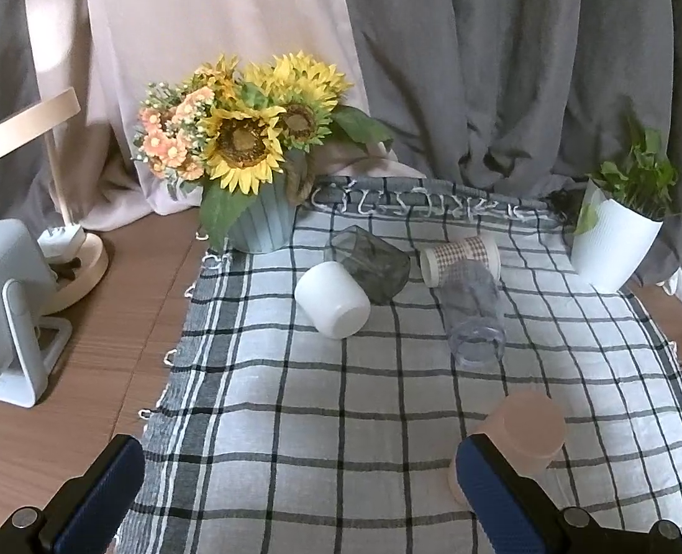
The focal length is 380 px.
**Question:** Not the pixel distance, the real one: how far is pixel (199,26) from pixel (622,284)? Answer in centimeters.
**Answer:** 76.5

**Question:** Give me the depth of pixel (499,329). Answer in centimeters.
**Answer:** 37.0

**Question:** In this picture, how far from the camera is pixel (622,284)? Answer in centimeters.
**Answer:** 52.4

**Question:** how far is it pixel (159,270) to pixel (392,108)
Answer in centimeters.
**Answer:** 46.4

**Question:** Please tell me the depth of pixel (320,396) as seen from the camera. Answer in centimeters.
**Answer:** 36.6

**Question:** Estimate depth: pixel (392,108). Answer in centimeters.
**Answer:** 61.3

